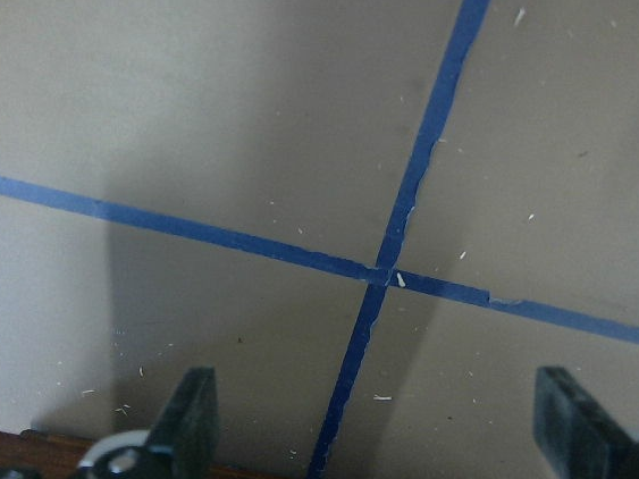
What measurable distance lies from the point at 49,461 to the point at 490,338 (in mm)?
266

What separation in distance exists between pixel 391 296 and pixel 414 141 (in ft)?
0.266

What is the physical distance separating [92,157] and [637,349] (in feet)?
0.930

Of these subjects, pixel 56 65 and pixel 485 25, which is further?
pixel 56 65

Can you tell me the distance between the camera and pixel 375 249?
254mm

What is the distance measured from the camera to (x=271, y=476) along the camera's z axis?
33.5 centimetres

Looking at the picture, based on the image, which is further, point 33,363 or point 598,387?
point 33,363

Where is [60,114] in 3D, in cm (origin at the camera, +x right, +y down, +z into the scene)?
(-11.4, -5.6, 23.8)

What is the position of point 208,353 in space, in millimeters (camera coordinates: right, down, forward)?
(-61, 63, 295)

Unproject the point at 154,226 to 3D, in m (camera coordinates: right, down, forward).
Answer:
(-0.080, -0.006, 0.260)

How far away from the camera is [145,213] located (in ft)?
0.846

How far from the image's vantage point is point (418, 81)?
0.216 m

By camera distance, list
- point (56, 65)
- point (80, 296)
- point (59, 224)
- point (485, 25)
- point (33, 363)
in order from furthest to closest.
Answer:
1. point (33, 363)
2. point (80, 296)
3. point (59, 224)
4. point (56, 65)
5. point (485, 25)

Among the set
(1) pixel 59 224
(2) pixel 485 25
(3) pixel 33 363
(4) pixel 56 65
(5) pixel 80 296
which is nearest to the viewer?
(2) pixel 485 25

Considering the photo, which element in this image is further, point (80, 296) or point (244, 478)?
point (244, 478)

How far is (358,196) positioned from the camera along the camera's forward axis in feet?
0.795

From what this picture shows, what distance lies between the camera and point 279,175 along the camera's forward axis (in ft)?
0.792

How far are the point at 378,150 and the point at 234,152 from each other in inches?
2.53

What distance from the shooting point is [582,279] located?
0.822 feet

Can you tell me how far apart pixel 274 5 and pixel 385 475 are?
27.3cm

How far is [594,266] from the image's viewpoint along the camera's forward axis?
24.7cm

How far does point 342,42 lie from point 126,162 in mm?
112

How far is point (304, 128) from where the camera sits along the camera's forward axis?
0.755 ft
